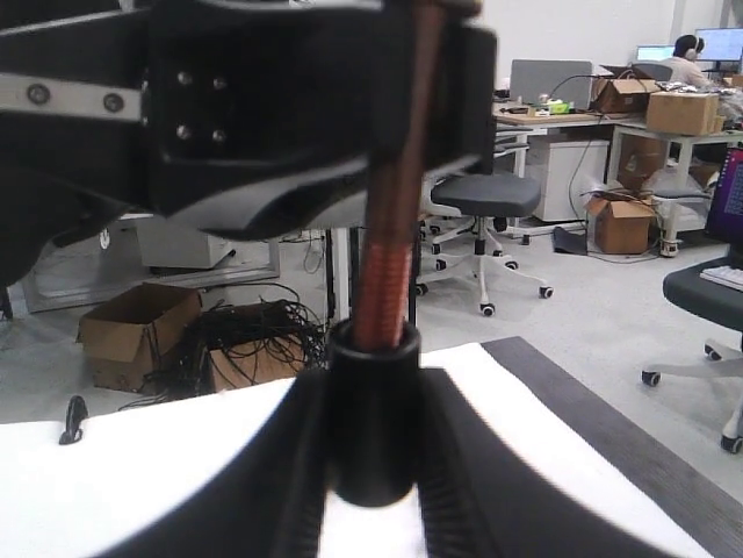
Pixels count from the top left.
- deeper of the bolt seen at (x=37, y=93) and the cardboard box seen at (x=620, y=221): cardboard box
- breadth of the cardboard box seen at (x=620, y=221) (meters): 0.34
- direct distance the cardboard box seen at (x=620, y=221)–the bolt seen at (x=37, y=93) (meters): 3.42
